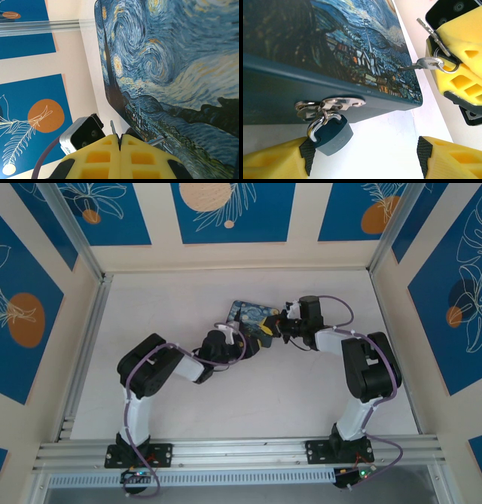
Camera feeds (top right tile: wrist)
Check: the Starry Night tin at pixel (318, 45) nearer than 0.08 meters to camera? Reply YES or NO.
YES
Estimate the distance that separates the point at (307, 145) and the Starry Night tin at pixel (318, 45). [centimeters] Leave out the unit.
6.2
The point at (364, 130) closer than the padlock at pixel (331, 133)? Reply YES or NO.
NO
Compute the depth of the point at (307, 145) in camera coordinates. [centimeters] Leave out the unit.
8.5
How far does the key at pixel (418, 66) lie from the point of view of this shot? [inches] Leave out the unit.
3.5
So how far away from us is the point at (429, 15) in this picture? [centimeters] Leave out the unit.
16.3
